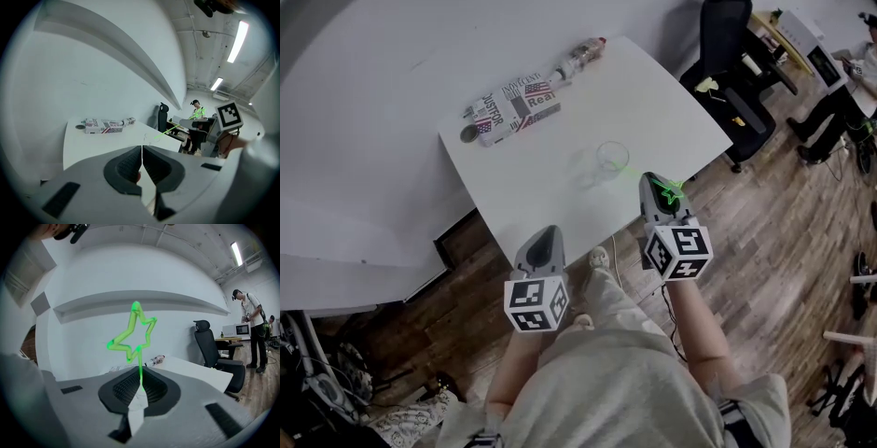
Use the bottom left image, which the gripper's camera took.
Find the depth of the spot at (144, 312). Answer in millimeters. 737 mm
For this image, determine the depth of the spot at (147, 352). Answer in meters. 0.693 m
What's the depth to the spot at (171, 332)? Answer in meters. 0.782 m
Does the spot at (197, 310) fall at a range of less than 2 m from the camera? Yes
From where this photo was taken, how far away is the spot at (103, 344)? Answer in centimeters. 61.6 cm
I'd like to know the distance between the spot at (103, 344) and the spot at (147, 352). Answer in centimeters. 46.4 cm
